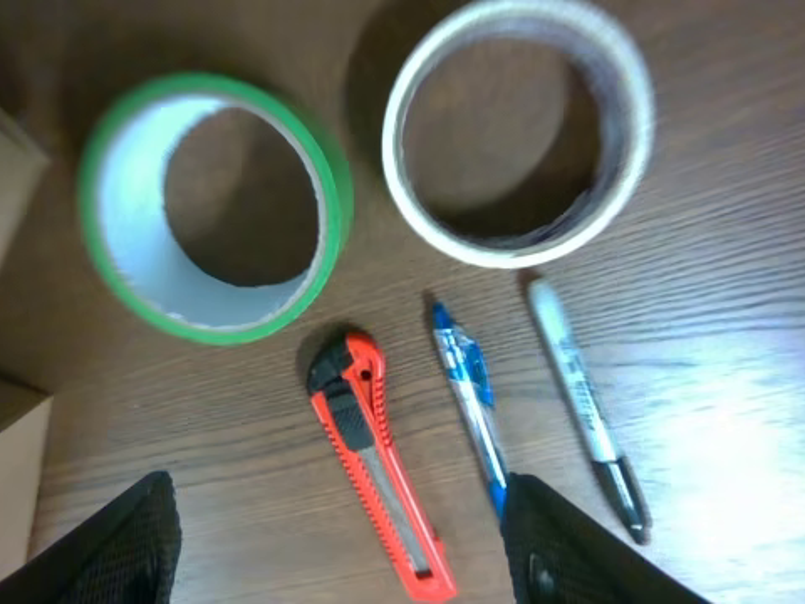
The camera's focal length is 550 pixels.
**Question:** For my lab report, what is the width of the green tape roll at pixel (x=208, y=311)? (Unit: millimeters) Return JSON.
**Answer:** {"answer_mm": 89}

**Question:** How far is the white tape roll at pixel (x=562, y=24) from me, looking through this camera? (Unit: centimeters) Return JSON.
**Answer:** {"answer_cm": 18.1}

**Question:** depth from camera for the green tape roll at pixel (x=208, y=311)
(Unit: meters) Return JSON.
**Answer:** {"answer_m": 0.205}

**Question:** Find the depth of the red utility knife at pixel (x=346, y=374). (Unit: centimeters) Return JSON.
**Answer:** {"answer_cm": 23.7}

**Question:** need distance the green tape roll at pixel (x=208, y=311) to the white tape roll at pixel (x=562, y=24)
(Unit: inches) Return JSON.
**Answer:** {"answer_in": 6.3}

